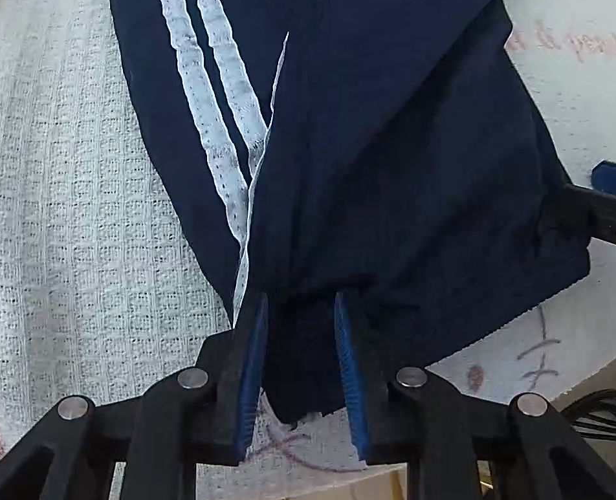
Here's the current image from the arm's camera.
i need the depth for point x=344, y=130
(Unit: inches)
5.1 inches.
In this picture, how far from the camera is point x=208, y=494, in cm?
12.4 centimeters.
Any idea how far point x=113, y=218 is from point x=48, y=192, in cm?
2.8 centimeters.
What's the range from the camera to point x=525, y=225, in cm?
14.6 centimeters.
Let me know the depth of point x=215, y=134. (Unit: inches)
5.2 inches.
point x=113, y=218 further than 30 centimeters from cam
No.
